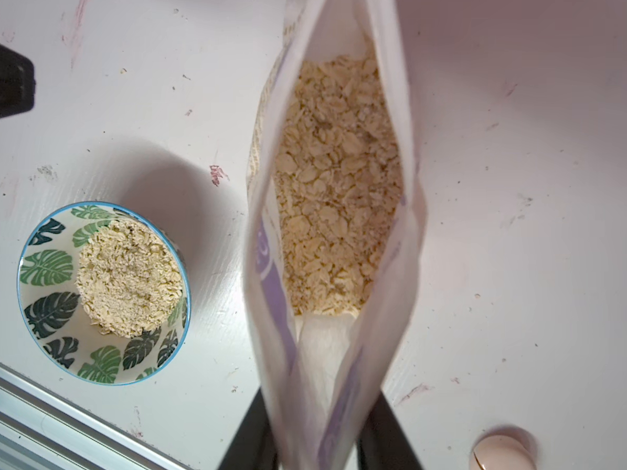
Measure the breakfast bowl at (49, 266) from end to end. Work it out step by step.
Real span ~ 12.2 cm
Edge pixels: (99, 201), (108, 384)
Span in the image = sqrt((108 - 99)**2 + (384 - 201)**2) = 183 px
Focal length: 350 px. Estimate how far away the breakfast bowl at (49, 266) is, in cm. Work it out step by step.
Distance from the camera = focal length * real span / span in the image = 350 * 12.2 / 183 = 23.3 cm
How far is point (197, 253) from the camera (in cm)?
28.9
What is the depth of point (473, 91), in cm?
25.9
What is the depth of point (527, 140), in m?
0.261
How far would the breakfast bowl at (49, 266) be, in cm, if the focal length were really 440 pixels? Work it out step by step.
Distance from the camera = focal length * real span / span in the image = 440 * 12.2 / 183 = 29.3 cm
